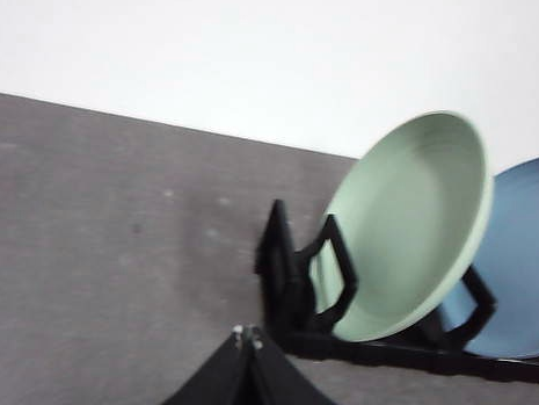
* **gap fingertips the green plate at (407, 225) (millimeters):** 347
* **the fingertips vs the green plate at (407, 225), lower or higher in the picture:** lower
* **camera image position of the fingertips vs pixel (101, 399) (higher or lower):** higher
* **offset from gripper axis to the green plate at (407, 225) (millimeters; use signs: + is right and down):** (136, 75)
